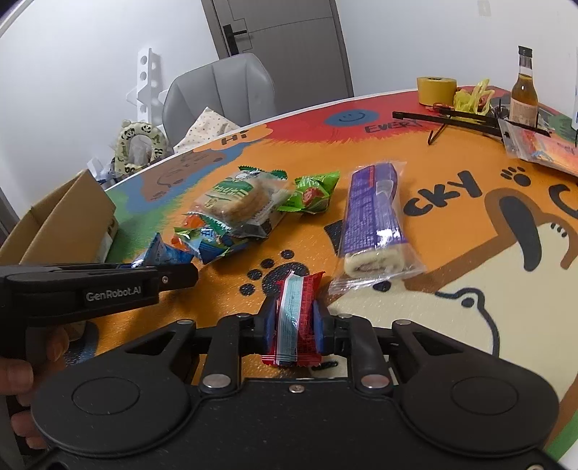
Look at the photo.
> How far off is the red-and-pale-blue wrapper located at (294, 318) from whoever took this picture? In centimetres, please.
I'd estimate 12.6 centimetres.
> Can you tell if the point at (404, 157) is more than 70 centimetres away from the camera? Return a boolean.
False
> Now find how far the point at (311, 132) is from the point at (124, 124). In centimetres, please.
roughly 153.6 centimetres
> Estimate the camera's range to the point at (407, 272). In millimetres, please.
About 165 millimetres from the camera.
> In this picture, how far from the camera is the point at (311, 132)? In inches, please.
Somewhere near 16.4 inches.
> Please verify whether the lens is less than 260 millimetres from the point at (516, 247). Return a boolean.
True
